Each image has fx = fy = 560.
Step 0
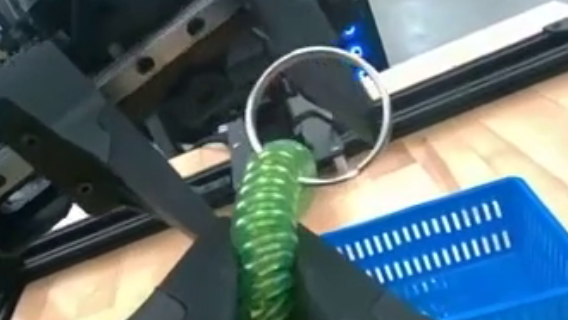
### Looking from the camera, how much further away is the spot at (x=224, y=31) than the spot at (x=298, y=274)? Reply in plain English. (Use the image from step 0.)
The distance from the camera to the spot at (x=224, y=31) exceeds that to the spot at (x=298, y=274) by 10 cm.

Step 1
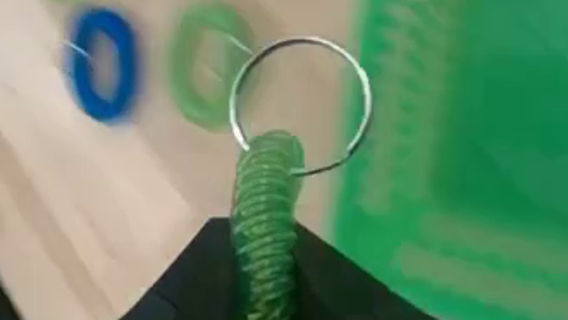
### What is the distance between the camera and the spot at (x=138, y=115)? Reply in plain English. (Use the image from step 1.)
The z-distance from the camera to the spot at (x=138, y=115) is 27 cm.

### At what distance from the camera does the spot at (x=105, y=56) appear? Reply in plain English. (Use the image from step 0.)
The estimated depth of the spot at (x=105, y=56) from the camera is 18 cm.

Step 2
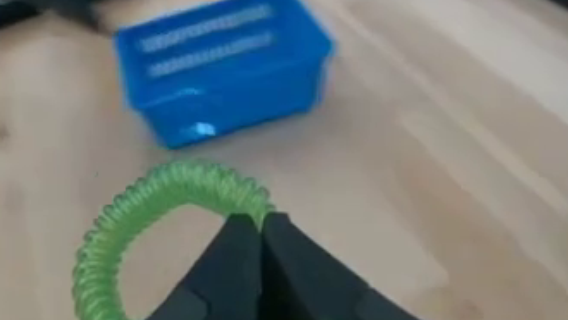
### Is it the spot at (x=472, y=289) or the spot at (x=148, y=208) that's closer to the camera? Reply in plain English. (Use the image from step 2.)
The nearer to the camera, of the spot at (x=472, y=289) and the spot at (x=148, y=208), is the spot at (x=148, y=208).

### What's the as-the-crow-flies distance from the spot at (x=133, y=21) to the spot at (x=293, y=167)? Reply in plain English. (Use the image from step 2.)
The distance from the spot at (x=133, y=21) to the spot at (x=293, y=167) is 31 cm.

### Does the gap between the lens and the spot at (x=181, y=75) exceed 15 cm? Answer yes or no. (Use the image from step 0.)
Yes.

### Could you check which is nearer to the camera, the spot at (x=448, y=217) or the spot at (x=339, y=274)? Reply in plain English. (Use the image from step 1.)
In the depth comparison of the spot at (x=448, y=217) and the spot at (x=339, y=274), the closer one is the spot at (x=339, y=274).

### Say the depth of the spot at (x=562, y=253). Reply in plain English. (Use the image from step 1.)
The distance between the camera and the spot at (x=562, y=253) comes out to 19 cm.

